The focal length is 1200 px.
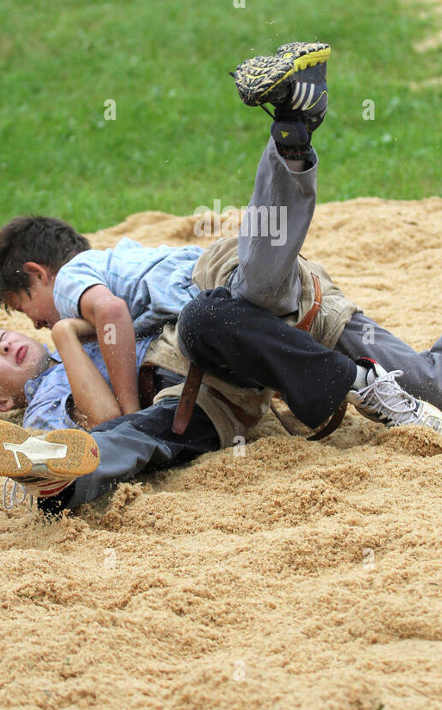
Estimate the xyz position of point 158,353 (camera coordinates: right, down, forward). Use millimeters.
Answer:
(-191, -6, 3696)

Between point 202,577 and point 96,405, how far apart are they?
908 mm

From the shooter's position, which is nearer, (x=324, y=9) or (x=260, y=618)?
(x=260, y=618)

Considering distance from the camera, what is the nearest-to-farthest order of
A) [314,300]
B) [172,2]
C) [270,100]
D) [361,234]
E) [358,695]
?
[358,695]
[270,100]
[314,300]
[361,234]
[172,2]

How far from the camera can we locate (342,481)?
3332 mm

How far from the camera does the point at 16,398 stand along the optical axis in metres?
4.19

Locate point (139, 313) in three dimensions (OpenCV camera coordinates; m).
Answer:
(-0.26, -0.13, 3.82)

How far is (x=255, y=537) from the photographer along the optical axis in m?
3.08

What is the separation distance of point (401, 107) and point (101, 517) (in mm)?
4489

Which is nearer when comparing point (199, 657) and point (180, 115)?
point (199, 657)

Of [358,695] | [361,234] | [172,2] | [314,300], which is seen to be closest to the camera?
[358,695]

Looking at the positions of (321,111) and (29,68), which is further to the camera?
(29,68)

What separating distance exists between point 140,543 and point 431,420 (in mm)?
951

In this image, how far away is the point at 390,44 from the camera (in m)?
7.91

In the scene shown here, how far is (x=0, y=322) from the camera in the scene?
5.12 meters

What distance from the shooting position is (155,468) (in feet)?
11.9

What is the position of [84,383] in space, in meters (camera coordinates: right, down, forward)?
(-0.42, 0.09, 3.67)

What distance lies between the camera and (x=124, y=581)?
9.73 feet

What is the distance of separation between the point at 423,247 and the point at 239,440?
2037mm

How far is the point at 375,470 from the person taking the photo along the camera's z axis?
11.0ft

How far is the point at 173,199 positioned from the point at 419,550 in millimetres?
3848

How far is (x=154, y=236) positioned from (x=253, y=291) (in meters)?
2.46

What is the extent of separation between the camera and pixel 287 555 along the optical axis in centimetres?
299
